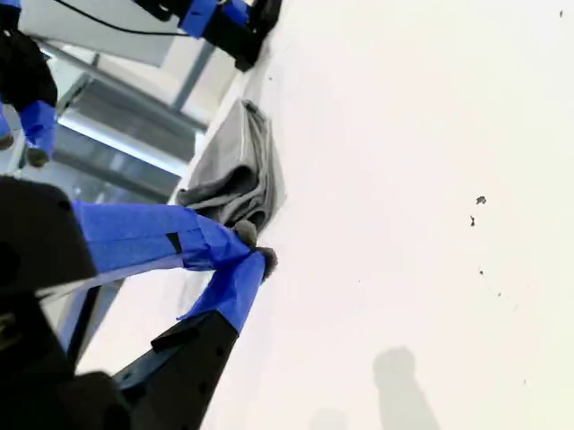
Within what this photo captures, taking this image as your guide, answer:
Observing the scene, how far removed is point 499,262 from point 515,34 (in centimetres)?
11.2

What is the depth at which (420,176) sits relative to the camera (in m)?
0.198

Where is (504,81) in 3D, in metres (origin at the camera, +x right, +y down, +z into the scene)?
(0.094, -0.059, 0.179)

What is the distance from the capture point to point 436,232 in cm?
17.4

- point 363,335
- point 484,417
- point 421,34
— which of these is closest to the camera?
point 484,417

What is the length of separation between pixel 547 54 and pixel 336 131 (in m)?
0.145

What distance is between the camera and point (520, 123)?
0.163 metres

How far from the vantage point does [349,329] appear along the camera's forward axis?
0.632 feet

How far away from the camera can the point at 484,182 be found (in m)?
0.165

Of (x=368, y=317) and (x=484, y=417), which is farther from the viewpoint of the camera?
(x=368, y=317)

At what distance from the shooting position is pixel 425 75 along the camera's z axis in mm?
232

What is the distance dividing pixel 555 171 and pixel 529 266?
3.5 cm

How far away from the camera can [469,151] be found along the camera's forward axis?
17.9 cm

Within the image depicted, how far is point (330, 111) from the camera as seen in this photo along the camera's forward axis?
1.039ft

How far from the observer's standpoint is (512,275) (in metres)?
0.139

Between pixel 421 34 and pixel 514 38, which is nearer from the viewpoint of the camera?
pixel 514 38

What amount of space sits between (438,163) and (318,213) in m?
0.089

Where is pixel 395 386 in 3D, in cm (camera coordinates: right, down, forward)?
(4.1, 6.7, 15.9)

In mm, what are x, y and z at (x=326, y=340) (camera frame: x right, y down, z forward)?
(18, 63, 203)

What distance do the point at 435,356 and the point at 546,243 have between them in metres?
0.056

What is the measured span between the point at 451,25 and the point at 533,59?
7.5cm

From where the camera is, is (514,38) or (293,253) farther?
(293,253)

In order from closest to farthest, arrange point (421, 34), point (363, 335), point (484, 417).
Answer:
point (484, 417) → point (363, 335) → point (421, 34)
